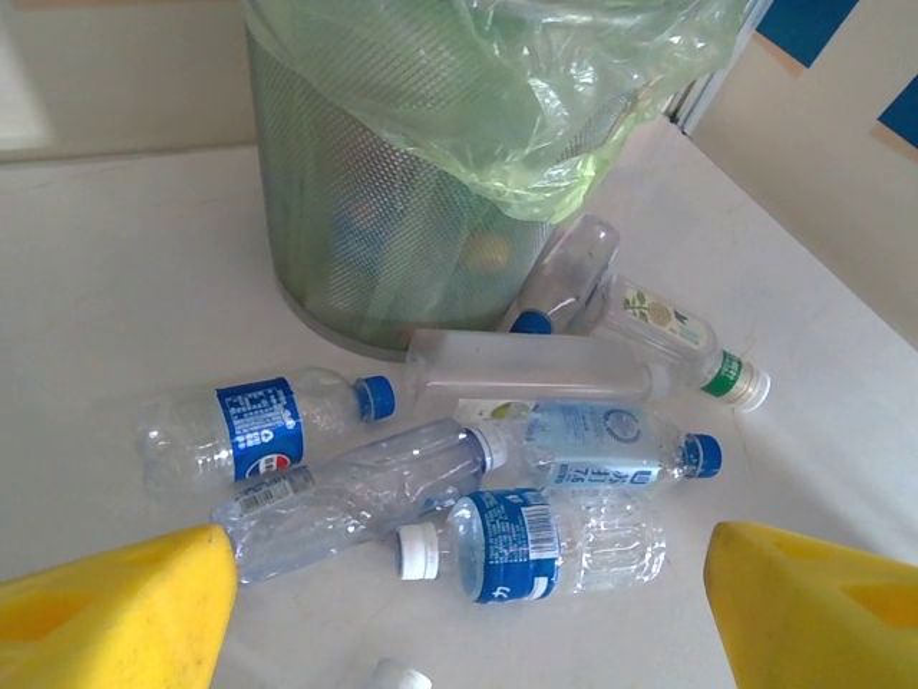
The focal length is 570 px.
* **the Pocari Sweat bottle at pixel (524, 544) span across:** 61 millimeters
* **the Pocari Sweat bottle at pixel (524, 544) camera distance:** 314 millimeters
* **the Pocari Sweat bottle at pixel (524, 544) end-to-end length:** 160 millimeters
